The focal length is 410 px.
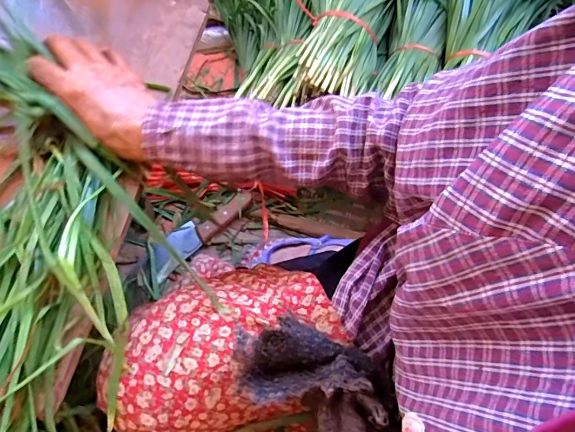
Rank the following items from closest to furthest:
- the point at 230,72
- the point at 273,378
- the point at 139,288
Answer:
1. the point at 273,378
2. the point at 139,288
3. the point at 230,72

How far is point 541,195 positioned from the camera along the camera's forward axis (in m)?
0.157

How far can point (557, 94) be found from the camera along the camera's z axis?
15.8 cm

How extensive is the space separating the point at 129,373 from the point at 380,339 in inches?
8.74

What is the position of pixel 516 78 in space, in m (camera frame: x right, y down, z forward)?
(0.116, -0.070, 0.201)

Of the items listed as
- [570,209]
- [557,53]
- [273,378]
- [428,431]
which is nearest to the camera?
[570,209]

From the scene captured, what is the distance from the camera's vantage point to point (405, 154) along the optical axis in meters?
0.288

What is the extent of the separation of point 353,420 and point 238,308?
0.136 m

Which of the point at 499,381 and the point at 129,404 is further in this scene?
the point at 129,404

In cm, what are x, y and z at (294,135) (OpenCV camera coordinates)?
(0.6, -7.0, 35.9)

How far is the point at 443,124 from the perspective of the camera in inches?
9.55

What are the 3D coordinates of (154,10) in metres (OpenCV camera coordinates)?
(-0.148, -0.230, 0.474)

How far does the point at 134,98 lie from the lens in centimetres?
37.8

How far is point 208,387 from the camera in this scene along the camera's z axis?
1.172 feet

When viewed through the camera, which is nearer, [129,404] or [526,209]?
[526,209]

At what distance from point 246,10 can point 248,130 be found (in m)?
0.599

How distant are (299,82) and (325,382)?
0.419m

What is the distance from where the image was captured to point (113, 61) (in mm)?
397

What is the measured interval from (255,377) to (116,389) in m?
0.119

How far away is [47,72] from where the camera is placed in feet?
1.201

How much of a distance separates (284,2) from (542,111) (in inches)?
27.37

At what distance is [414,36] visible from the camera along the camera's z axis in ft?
2.101

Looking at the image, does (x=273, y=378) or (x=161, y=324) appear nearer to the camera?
(x=273, y=378)
